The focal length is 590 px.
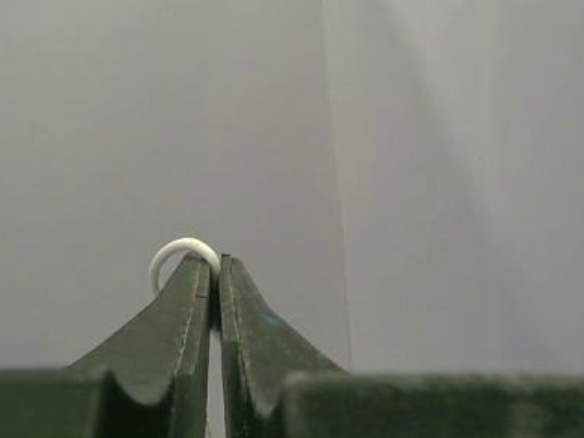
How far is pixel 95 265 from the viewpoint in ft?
1.95

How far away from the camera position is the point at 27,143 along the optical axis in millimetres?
532

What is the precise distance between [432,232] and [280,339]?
660 millimetres

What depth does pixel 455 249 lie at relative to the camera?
709 millimetres

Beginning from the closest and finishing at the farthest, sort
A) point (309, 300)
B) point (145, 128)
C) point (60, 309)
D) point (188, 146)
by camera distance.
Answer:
point (60, 309), point (145, 128), point (188, 146), point (309, 300)

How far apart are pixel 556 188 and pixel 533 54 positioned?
129 millimetres

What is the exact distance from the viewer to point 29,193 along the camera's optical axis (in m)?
0.54

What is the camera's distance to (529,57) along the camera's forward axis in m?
0.58

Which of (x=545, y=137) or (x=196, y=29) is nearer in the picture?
(x=545, y=137)

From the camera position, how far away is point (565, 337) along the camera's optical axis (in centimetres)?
63.5

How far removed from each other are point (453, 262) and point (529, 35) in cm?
26.7

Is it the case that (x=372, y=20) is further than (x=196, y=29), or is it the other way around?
(x=372, y=20)

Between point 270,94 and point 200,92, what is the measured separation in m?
0.10

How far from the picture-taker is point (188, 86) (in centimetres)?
65.1

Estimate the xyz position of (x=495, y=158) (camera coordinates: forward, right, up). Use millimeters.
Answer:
(636, 209, 63)

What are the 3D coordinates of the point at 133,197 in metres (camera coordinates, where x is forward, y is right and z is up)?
(0.616, -0.170, 0.023)

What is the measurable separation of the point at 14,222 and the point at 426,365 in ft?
1.75

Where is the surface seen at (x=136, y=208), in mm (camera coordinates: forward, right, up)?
(620, -167, 11)

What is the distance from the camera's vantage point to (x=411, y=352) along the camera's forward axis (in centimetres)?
80.0

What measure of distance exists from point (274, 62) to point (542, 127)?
31.5 cm

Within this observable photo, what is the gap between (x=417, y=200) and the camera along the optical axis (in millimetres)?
733

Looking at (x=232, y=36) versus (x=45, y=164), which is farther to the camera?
(x=232, y=36)

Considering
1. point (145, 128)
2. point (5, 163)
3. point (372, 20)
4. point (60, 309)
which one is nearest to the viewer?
point (5, 163)
